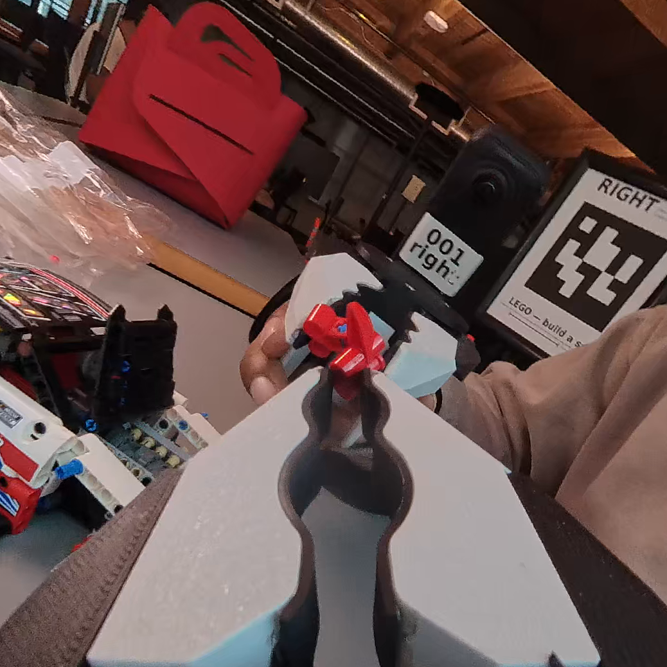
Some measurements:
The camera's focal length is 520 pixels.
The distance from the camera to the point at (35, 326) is 22.4 cm.
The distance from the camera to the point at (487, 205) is 27.5 cm.
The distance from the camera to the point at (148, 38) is 98.4 cm.
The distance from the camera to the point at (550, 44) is 422.4 cm.
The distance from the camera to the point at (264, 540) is 7.7 cm.
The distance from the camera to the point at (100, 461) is 20.4 cm.
